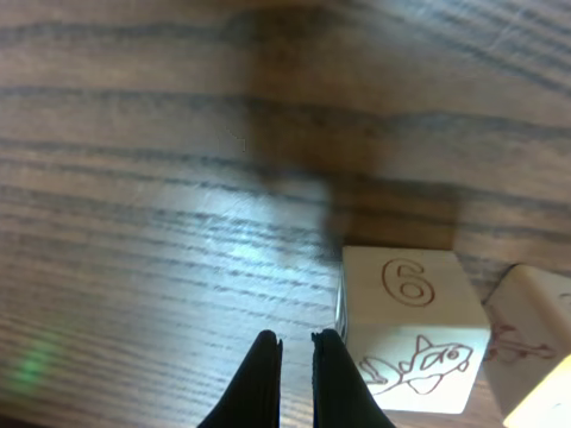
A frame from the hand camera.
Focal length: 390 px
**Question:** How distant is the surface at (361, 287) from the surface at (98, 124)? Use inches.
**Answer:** 3.0 inches

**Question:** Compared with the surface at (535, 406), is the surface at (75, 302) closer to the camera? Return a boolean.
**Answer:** False

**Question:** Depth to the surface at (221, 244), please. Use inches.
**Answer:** 4.3 inches

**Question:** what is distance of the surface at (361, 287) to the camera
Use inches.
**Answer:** 3.6 inches

